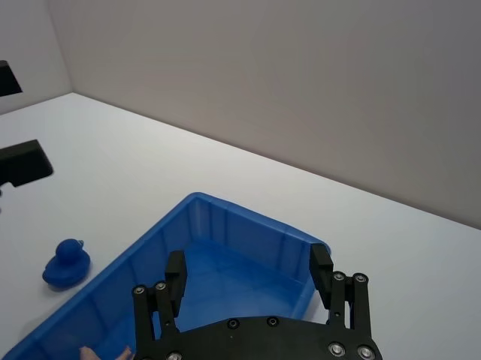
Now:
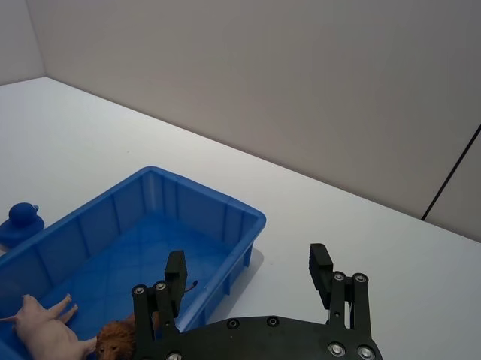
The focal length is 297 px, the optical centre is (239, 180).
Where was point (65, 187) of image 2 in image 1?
[106, 213]
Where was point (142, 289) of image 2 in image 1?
on the gripper
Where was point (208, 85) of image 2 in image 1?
[243, 95]
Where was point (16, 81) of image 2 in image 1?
[45, 100]
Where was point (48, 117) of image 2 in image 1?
[80, 136]
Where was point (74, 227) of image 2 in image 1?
[126, 269]
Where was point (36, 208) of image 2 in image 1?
[81, 242]
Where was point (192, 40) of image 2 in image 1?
[225, 49]
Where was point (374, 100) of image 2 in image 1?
[436, 106]
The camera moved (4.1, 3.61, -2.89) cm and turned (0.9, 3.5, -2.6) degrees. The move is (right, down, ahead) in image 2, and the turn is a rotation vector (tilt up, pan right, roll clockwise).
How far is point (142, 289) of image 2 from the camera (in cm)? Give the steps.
Same point in image 1: it moves with the camera, so can't triangulate
Depth by eye ~ 14.5 cm
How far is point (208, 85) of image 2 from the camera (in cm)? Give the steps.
Same point in image 1: (243, 95)
Lens distortion: small
Corrected for the turn = (243, 95) rotated by (-0.9, -3.5, 2.6) degrees = (229, 100)
Parallax in x = 229 - 208 = 21 px
Pixels from centre = 229 - 239 = -10 px
Depth = (focal length * move right - pixels from centre * move ahead) / parallax = (297 * 4.1 - (-10) * (-2.89)) / 21 = (1217.7 - 28.9) / 21 = 1188.8 / 21 = 56.6 cm
